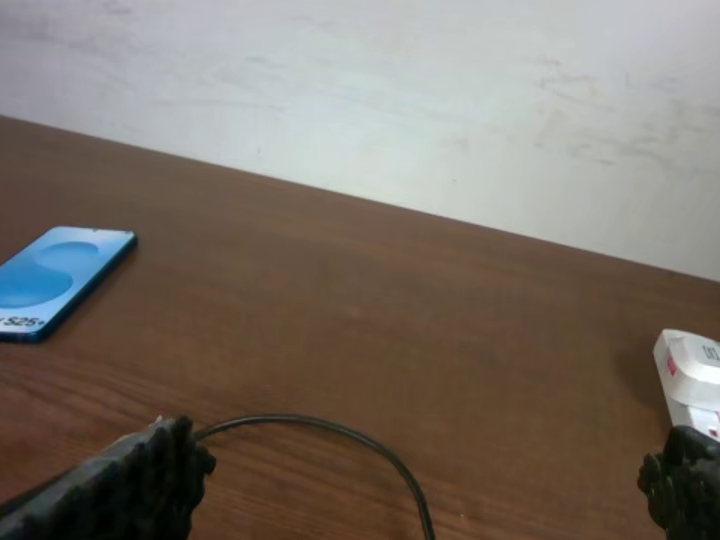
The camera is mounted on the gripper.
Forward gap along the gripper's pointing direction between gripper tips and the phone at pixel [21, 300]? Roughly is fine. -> Only counting the approach direction, the phone at pixel [21, 300] is forward of the fingertip plane by 24 centimeters.
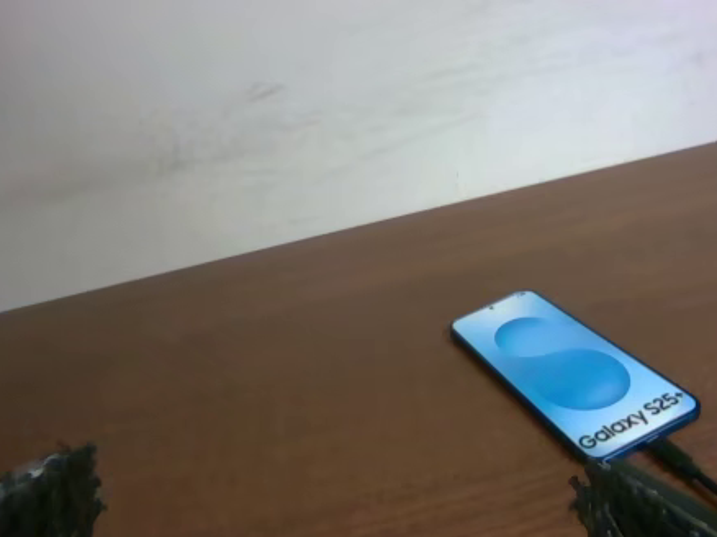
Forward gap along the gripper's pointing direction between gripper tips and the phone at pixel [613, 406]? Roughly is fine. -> Only counting the approach direction, the phone at pixel [613, 406] is forward of the fingertip plane by 18 centimeters.
